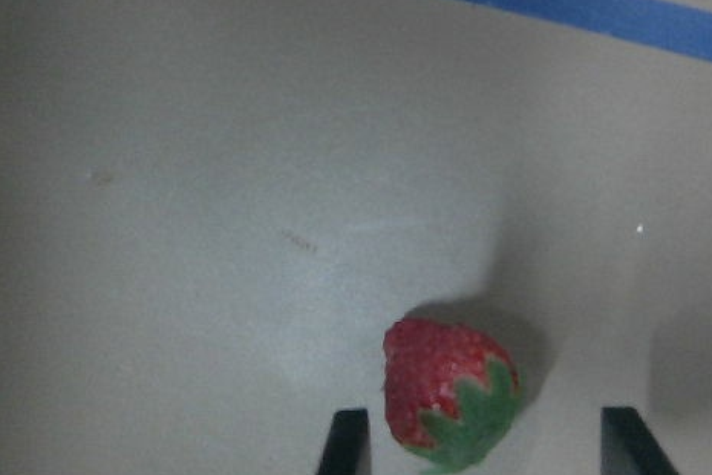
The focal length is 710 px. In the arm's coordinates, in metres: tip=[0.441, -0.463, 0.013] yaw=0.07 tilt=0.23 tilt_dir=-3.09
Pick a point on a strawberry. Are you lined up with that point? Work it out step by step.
Strawberry: at (450, 377)
Going straight down, the gripper lands at: (484, 448)
Offset right in the picture ≈ -0.006 m
Offset up in the picture ≈ 0.018 m
Picture right, in the arm's axes = (cos(yaw), sin(yaw)) = (cos(0.07), sin(0.07)) = (0.998, 0.070)
Picture up, in the arm's axes = (-sin(yaw), cos(yaw)) = (-0.070, 0.998)
Move = offset right × picture right + offset up × picture up = -0.006 × (0.998, 0.070) + 0.018 × (-0.070, 0.998) = (-0.007, 0.018) m
New position = tip + move = (0.441, -0.463) + (-0.007, 0.018) = (0.434, -0.445) m
Distance to move = √((-0.007)² + 0.018²) = 0.019 m
Lined up (within 0.02 m)? 0.019 < 0.02, so yes
